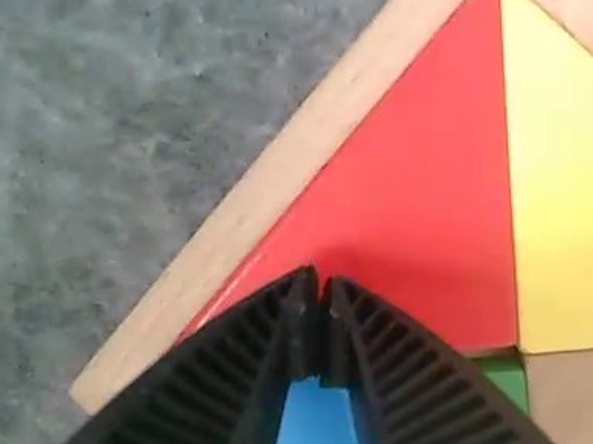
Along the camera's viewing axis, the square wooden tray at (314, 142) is 13 centimetres out.
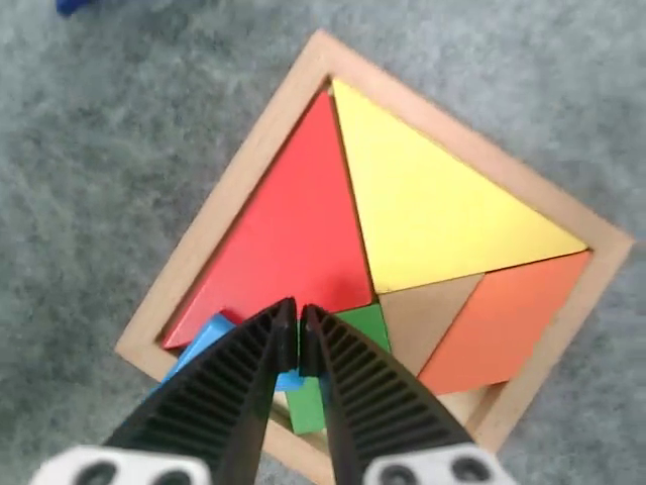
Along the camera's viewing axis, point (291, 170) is 15 centimetres out.
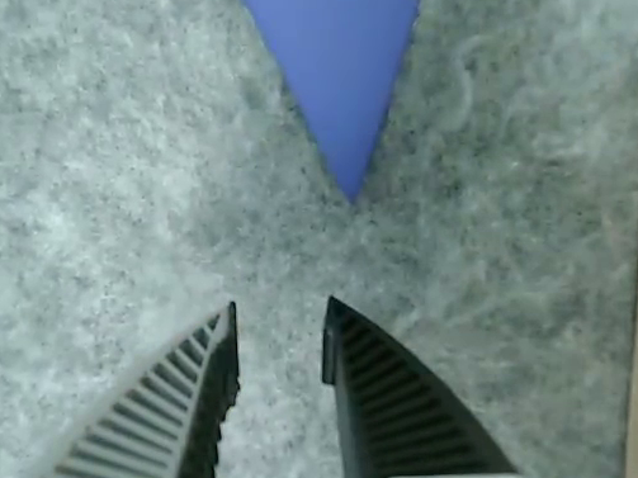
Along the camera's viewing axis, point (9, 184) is 13 centimetres out.
